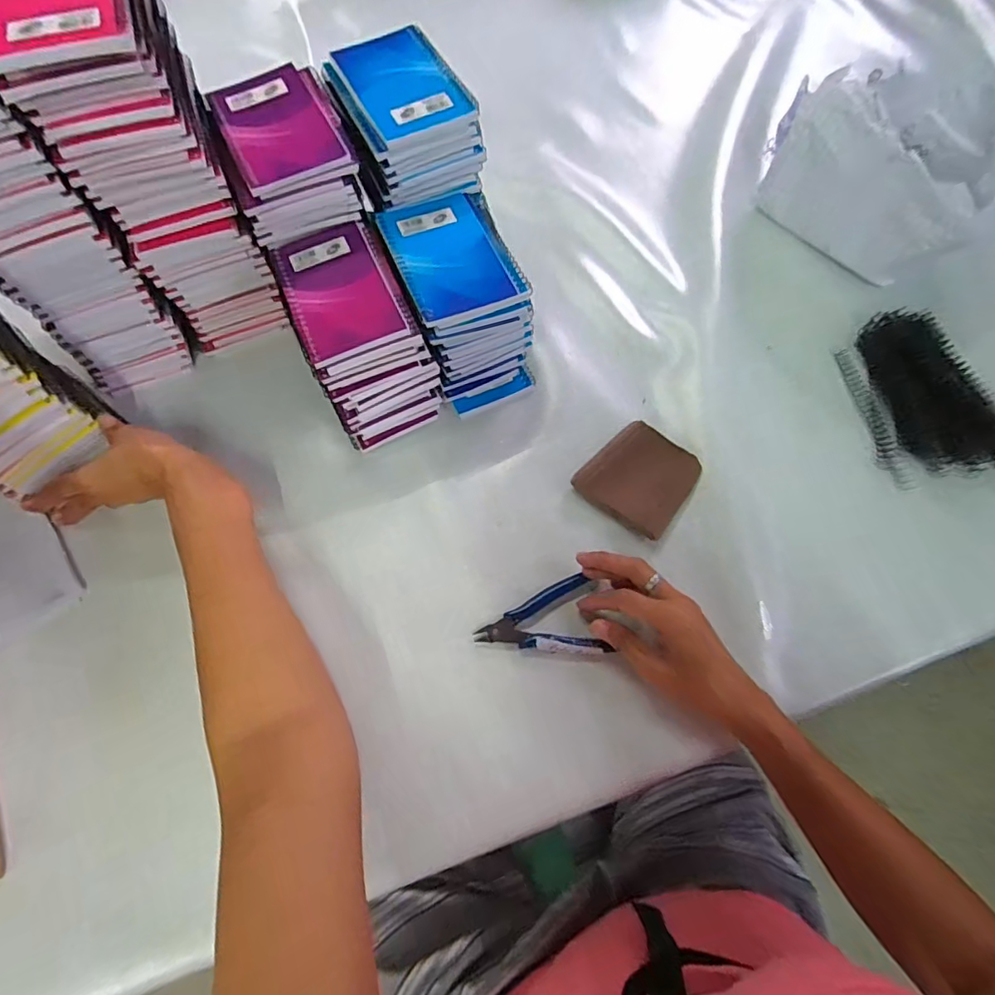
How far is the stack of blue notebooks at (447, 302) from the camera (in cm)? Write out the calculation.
Edge pixels: (431, 200), (509, 398)
Physical span ≈ 20.0 cm
Apparent span = √((509 − 431)² + (398 − 200)²) = 213 px
Focal length ≈ 530 px
Depth = focal length × physical span ÷ apparent span = 530 × 20.0 ÷ 213 = 49.8 cm
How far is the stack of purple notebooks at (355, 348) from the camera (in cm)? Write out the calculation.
Edge pixels: (310, 235), (404, 434)
Physical span ≈ 20.4 cm
Apparent span = √((404 − 310)² + (434 − 235)²) = 220 px
Depth = focal length × physical span ÷ apparent span = 530 × 20.4 ÷ 220 = 49.1 cm
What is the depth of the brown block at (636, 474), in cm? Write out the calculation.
Edge pixels: (597, 452), (682, 507)
Physical span ≈ 9.1 cm
Apparent span = √((682 − 597)² + (507 − 452)²) = 101 px
Depth = focal length × physical span ÷ apparent span = 530 × 9.1 ÷ 101 = 47.8 cm
